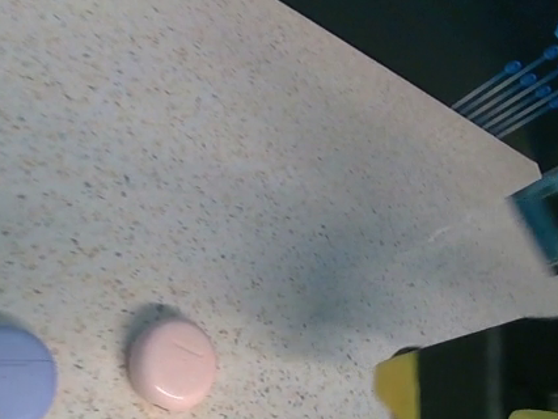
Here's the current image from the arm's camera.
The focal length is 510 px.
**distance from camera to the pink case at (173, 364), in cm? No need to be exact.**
26 centimeters

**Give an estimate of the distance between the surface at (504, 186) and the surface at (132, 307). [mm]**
578 millimeters

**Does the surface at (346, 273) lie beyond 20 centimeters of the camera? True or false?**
true

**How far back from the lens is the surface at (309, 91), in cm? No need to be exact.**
49 centimeters

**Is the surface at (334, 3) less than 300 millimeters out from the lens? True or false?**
false

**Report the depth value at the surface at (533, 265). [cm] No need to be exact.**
66 centimeters

